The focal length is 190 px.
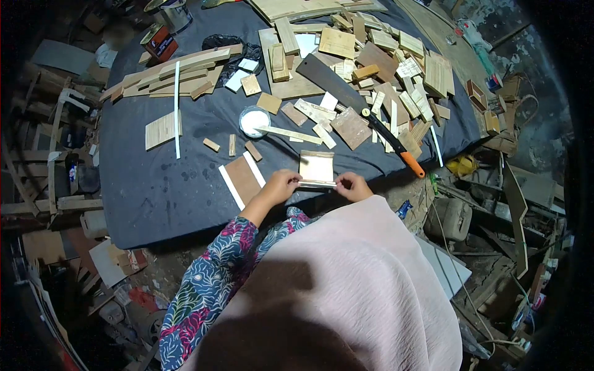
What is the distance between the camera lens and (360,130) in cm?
54.6

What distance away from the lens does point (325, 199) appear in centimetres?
130.8

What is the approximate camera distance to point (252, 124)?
520 millimetres

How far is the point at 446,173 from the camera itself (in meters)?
1.309

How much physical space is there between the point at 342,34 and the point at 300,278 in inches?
28.97

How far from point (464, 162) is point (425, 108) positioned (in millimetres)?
1110

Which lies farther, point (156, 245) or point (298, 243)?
point (156, 245)

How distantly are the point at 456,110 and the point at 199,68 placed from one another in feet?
3.448

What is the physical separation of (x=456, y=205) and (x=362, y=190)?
1.138 metres

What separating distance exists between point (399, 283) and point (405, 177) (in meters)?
1.344

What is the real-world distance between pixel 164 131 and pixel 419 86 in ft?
3.160

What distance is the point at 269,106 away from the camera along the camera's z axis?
1.794 ft

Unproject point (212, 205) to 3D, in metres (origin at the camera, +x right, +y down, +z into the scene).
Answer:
(-0.236, 0.055, 0.547)

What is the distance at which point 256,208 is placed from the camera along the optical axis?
0.411 m

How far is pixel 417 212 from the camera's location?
4.206ft

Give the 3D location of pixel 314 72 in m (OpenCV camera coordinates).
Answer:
(0.081, -0.374, 0.533)

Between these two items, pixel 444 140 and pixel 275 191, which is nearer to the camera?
pixel 275 191

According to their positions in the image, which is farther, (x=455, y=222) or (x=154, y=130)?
(x=455, y=222)

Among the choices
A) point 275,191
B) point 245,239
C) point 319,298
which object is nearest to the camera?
point 319,298

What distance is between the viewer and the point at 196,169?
0.555m

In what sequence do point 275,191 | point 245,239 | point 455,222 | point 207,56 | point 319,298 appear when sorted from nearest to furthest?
point 319,298 < point 245,239 < point 275,191 < point 207,56 < point 455,222

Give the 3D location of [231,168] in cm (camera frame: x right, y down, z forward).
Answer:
(-17.4, -5.6, 54.1)

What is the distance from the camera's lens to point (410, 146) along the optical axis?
21.48 inches
